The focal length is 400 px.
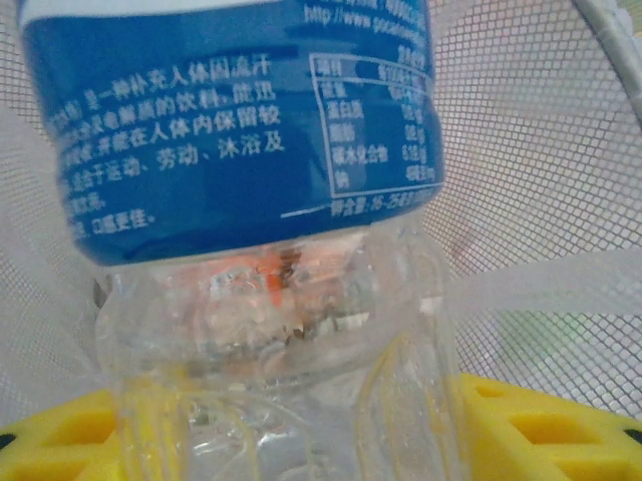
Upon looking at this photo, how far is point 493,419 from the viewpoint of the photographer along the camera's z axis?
0.226 ft

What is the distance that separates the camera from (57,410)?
70 mm

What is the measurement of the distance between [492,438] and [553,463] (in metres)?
0.01

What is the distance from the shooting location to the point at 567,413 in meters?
0.07

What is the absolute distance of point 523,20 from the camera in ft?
0.50

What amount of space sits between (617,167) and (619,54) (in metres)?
0.04

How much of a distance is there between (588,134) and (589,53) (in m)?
0.03

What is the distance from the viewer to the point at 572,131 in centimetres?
15.2

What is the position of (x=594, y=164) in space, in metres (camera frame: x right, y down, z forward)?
(0.106, -0.029, 0.148)

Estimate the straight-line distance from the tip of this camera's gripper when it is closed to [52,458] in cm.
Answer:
5.3

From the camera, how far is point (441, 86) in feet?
0.62

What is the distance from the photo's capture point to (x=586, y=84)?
146mm

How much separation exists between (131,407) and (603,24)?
18.3cm

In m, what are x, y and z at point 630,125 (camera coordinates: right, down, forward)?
(0.111, -0.041, 0.137)

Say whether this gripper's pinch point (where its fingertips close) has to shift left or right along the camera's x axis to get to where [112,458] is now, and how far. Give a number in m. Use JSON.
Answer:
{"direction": "left", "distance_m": 0.031}

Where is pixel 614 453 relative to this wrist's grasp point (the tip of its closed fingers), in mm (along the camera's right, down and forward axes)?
(43, -4, -36)

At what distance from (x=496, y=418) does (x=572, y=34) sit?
14.6cm

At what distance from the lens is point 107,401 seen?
74mm

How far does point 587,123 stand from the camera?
148 mm

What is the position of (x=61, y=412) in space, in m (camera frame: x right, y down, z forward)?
(-0.045, 0.031, 0.070)
